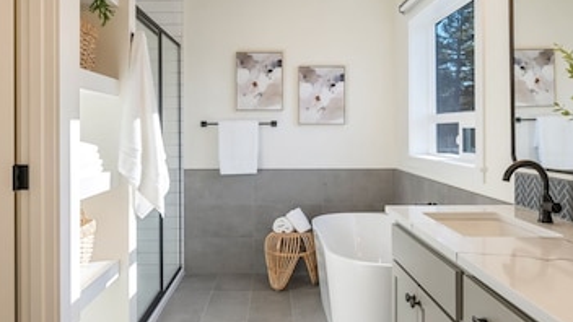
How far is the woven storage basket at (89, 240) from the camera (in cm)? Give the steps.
Opposite edges: (81, 209), (81, 264)
Physical size ~ 26.7 cm
Size in the image = 264 - 209 = 55 px
Focal length ~ 440 px
Depth = focal length * physical size / size in the image = 440 * 26.7 / 55 = 213.6 cm
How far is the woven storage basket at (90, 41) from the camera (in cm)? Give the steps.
Opposite edges: (89, 13), (87, 70)
Physical size ~ 26.6 cm
Size in the image = sqrt((89 - 87)**2 + (70 - 13)**2) = 57 px
Depth = focal length * physical size / size in the image = 440 * 26.6 / 57 = 205.3 cm
